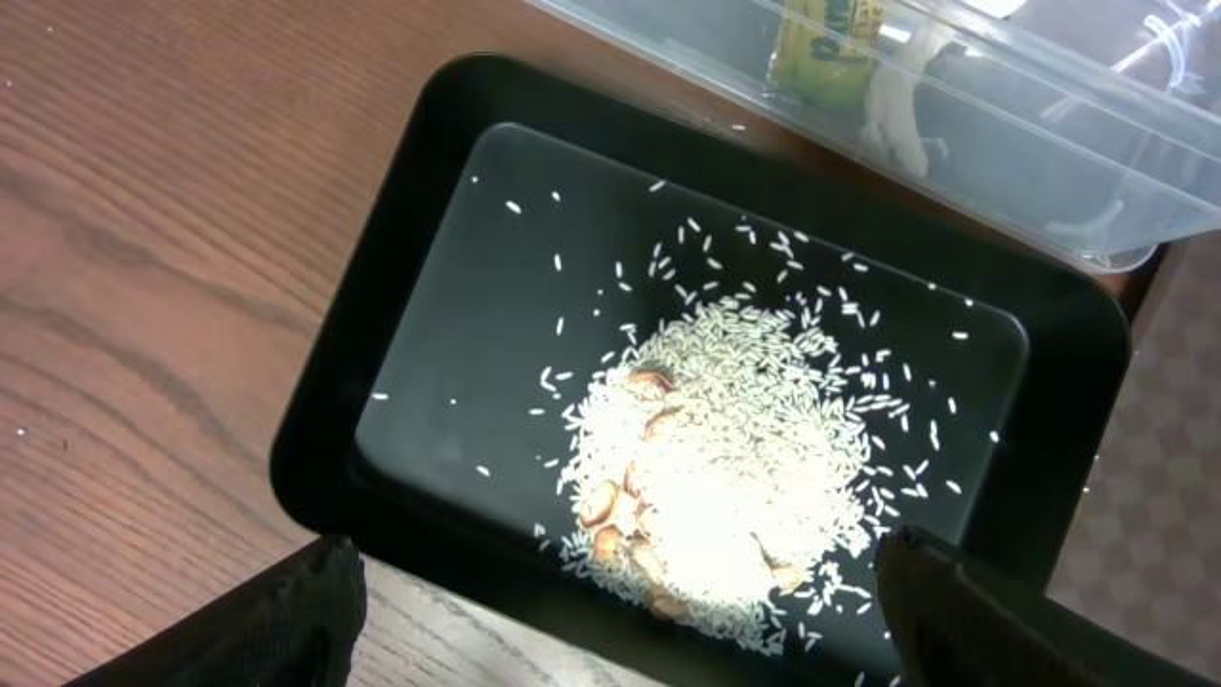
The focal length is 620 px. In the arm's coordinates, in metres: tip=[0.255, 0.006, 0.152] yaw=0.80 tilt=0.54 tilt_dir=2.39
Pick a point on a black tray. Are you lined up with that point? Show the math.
Black tray: at (374, 458)
Spot straight below the gripper: (615, 458)
Gap right in the image ≈ -0.102 m
Gap up in the image ≈ -0.001 m
Image right, in the arm's axes = (cos(yaw), sin(yaw)) = (cos(0.80), sin(0.80)) = (0.697, 0.717)
Image up, in the arm's axes = (-sin(yaw), cos(yaw)) = (-0.717, 0.697)
Move = gap right · image right + gap up · image up = -0.102 · (0.697, 0.717) + (-0.001) · (-0.717, 0.697) = (-0.070, -0.074) m
Target = tip + move = (0.255, 0.006) + (-0.070, -0.074) = (0.185, -0.068) m
Length of the move = √((-0.070)² + (-0.074)²) = 0.102 m
Lined up (within 0.02 m)? 0.102 ≥ 0.02, so no
